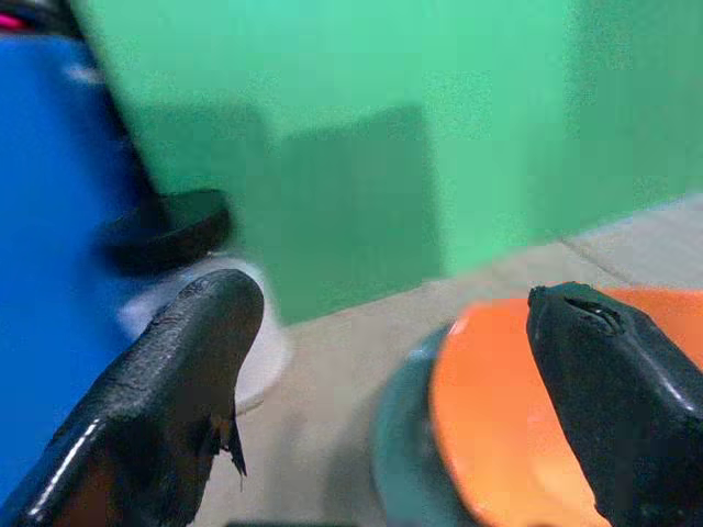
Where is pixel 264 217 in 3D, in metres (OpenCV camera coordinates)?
(-0.080, -0.041, 0.396)

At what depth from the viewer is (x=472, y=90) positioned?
0.390 m

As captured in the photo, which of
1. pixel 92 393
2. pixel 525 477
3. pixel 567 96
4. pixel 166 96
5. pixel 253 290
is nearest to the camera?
pixel 92 393

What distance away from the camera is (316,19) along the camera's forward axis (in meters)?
0.336

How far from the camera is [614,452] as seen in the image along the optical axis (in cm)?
7.0

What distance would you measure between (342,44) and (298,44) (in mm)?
34

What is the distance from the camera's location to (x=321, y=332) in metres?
0.432

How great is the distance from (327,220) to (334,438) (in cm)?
18.8

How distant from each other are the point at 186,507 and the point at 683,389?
76mm

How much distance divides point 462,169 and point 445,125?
4.6 centimetres

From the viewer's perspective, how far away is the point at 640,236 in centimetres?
45.9

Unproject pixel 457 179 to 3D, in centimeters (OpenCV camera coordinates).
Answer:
(9.7, -8.1, 42.4)

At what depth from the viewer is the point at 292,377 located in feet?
1.262

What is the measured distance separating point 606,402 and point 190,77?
351mm

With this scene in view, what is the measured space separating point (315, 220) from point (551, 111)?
9.56 inches

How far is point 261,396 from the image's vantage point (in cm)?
36.5

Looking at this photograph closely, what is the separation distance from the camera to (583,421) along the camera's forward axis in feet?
0.258

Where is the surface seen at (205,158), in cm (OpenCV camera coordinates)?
(-12.1, -8.6, 36.4)

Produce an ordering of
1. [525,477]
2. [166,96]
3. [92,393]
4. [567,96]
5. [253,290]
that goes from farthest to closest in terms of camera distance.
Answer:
[567,96] → [166,96] → [525,477] → [253,290] → [92,393]

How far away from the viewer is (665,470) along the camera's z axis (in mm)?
60

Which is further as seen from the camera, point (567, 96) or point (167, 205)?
point (567, 96)

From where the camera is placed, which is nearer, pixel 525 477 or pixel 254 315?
pixel 254 315

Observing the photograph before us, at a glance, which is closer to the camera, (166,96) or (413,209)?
(166,96)
